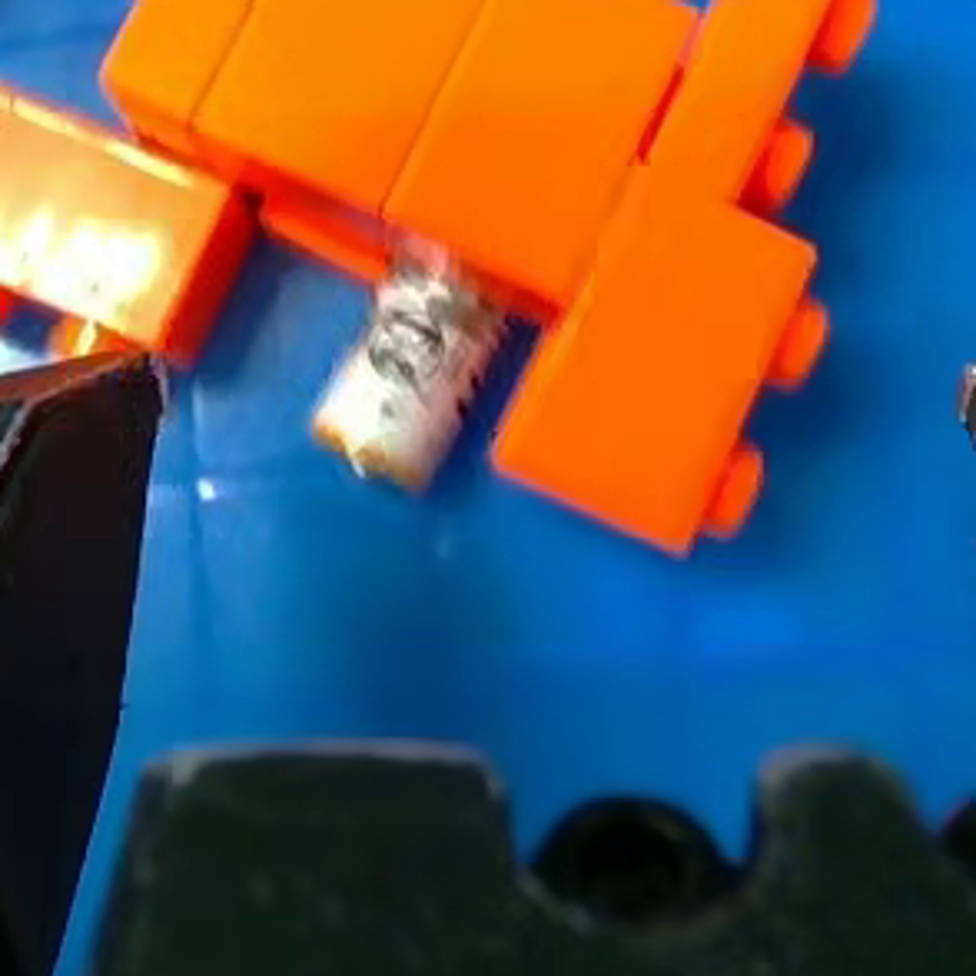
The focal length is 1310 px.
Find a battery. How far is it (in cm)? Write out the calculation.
Pixel: (403, 360)
Edge pixels: (360, 342), (474, 403)
Size in the image = sqrt((474 - 360)^2 + (403 - 342)^2) = 129 px
True size: about 1.2 cm
Depth = focal length * true size / size in the image = 1310 * 1.2 / 129 = 12.2 cm
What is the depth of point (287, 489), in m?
0.128
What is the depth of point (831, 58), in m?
0.117
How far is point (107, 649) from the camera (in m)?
0.089
